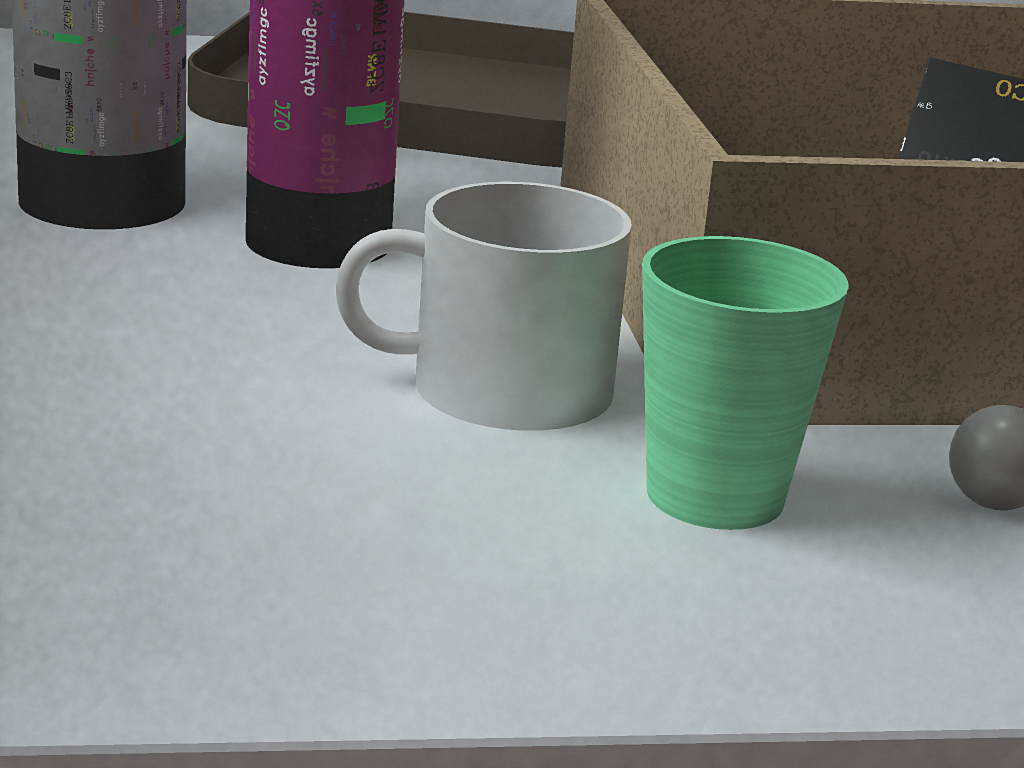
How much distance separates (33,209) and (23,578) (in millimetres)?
371

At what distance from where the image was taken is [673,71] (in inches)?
42.62

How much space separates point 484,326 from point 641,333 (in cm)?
12.8

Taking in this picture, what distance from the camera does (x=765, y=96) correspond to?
3.600 ft

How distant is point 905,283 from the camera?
832 mm

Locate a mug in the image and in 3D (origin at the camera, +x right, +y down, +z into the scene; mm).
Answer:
[507, 303], at (-2, -33, 803)

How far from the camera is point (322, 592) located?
0.694 metres

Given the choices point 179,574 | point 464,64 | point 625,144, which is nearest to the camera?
point 179,574

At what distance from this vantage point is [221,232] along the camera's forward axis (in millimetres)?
1016

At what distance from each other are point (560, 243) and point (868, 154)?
31.3 centimetres

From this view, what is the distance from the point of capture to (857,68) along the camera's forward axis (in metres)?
1.099

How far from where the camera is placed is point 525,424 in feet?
2.709

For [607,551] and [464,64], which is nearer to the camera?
[607,551]

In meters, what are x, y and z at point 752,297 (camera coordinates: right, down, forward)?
(0.097, -0.035, 0.783)

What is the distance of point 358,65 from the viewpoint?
941 mm

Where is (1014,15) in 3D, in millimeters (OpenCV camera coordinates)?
(284, -209, 1100)

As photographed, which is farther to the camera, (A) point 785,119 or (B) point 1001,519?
(A) point 785,119

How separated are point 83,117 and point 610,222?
0.296 meters
